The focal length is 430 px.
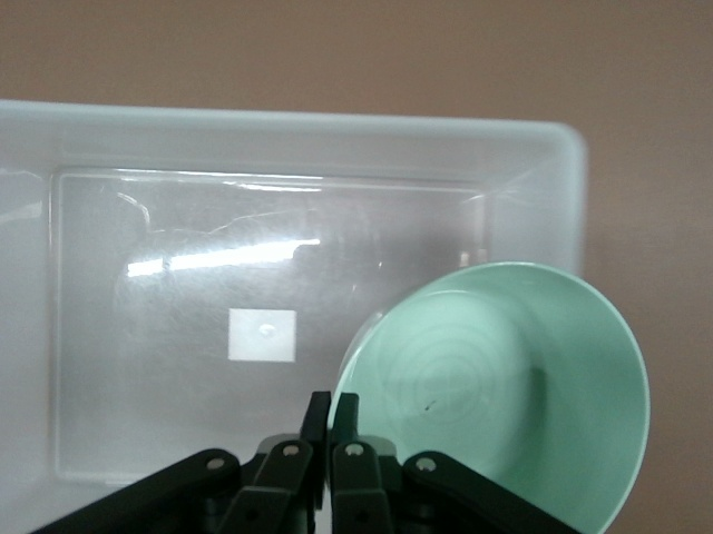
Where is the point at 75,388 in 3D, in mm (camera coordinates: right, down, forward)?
(-193, 79, 289)

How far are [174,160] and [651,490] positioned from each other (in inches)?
15.80

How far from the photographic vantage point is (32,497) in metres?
0.274

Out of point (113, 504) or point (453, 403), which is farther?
point (453, 403)

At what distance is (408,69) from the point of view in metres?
0.292

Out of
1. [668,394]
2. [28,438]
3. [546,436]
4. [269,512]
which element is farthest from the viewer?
[668,394]

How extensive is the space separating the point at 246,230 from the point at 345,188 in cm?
7.2

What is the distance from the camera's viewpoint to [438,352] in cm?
18.8

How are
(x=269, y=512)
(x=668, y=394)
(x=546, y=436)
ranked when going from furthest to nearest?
1. (x=668, y=394)
2. (x=546, y=436)
3. (x=269, y=512)

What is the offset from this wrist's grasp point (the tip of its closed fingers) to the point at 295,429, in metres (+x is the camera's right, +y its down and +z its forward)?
(-0.034, 0.047, 0.133)

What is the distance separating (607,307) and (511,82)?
20.6 centimetres

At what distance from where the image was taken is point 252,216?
0.951 feet

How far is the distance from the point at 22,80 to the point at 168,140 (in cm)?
13.8

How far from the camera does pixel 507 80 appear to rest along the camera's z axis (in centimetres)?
29.4

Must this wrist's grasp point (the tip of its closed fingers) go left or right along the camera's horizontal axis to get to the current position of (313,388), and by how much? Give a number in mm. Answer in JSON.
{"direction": "left", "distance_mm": 22}

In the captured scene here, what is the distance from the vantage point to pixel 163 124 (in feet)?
0.672

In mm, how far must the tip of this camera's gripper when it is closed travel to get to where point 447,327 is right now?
65

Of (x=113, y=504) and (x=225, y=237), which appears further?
(x=225, y=237)

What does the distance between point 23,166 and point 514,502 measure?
312mm

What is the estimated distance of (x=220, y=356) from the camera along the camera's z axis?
29.3 cm

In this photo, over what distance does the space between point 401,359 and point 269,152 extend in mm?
147

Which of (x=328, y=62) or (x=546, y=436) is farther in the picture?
(x=328, y=62)

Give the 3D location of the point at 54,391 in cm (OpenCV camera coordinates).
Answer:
(-20.6, 8.0, 28.8)

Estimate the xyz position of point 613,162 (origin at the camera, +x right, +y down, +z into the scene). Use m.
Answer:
(0.177, -0.076, 0.299)

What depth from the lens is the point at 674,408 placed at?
30.6 cm

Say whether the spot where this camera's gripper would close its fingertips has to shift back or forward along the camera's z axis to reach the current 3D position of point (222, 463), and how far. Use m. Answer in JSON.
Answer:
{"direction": "back", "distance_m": 0.055}

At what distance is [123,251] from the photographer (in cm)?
28.7
